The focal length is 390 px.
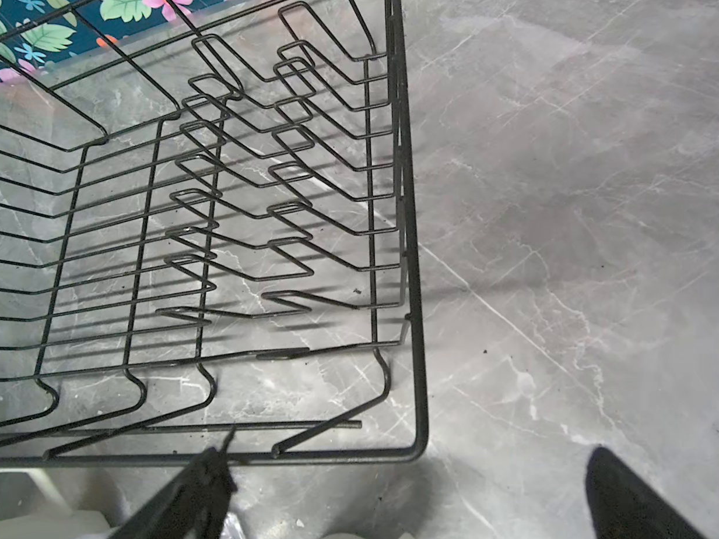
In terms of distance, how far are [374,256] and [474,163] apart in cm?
10.0

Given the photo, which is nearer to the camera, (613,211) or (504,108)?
(613,211)

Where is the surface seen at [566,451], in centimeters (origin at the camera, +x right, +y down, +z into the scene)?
(12.2, 9.9, 22.3)

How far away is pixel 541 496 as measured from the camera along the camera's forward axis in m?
0.224

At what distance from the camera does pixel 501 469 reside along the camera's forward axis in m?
0.236

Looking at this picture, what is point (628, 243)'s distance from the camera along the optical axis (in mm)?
231

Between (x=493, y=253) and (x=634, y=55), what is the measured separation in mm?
169

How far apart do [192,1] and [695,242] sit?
58.0cm

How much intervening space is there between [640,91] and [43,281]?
1.931ft

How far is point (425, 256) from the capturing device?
286 millimetres

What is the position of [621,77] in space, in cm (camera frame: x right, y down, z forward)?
(18.7, -12.8, 25.3)

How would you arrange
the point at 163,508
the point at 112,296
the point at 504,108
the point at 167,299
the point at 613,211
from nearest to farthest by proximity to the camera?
the point at 163,508, the point at 613,211, the point at 504,108, the point at 167,299, the point at 112,296

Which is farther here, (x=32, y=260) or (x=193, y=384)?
(x=32, y=260)

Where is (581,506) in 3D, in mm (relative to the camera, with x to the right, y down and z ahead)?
(125, 124, 215)

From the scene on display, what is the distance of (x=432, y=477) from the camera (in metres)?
0.252

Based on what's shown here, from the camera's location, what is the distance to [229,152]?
1.295 feet

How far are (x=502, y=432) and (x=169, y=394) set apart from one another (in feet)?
0.892

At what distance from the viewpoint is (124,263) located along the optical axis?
41.5cm

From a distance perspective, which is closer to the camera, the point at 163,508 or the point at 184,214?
the point at 163,508

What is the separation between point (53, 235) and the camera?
47.9 centimetres

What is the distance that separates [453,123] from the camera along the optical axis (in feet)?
0.986

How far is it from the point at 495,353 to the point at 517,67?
0.206 m

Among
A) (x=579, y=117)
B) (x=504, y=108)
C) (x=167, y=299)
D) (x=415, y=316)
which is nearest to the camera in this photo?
(x=415, y=316)
